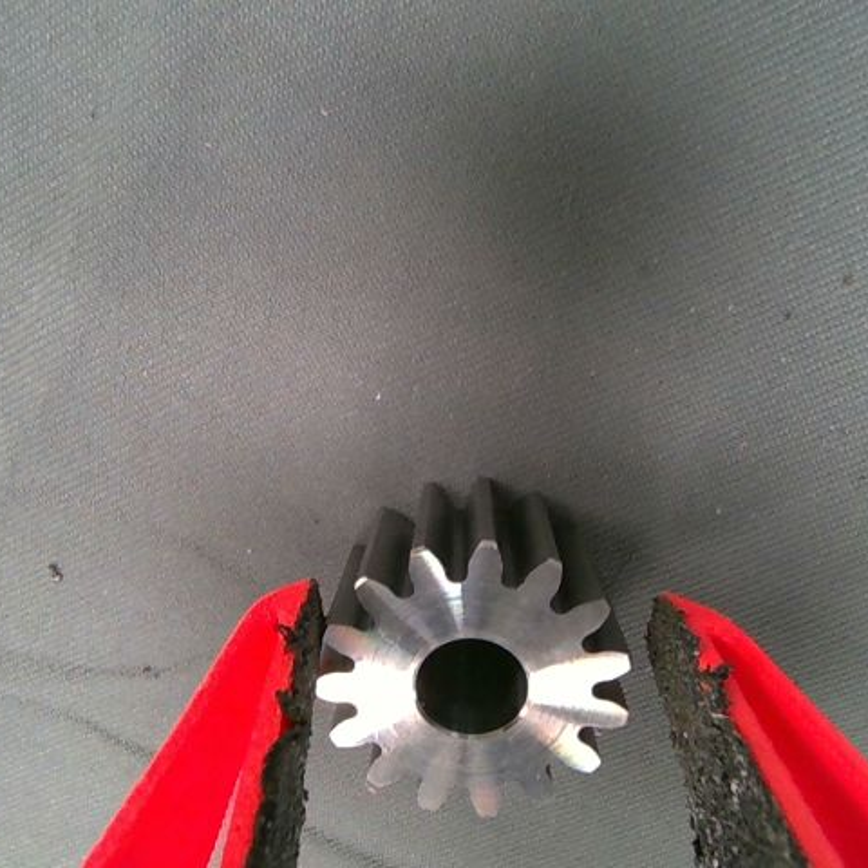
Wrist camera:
Find the distance between the small toothed steel gear and the camera. 0.095 metres
I'm wondering whether the small toothed steel gear is less wide than 0.08 metres. Reply YES or NO. YES
